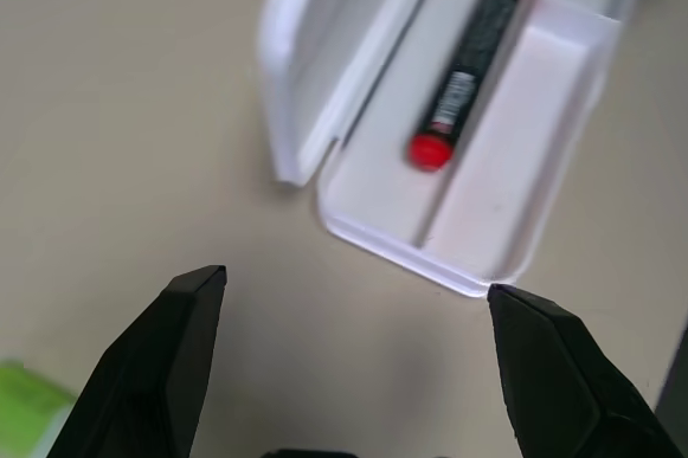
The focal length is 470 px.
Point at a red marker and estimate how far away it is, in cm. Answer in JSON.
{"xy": [436, 137], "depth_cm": 18.0}
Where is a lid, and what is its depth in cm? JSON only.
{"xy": [328, 42], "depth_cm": 14.2}
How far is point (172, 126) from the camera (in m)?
0.194
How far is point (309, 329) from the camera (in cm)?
17.3
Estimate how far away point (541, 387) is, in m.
0.095
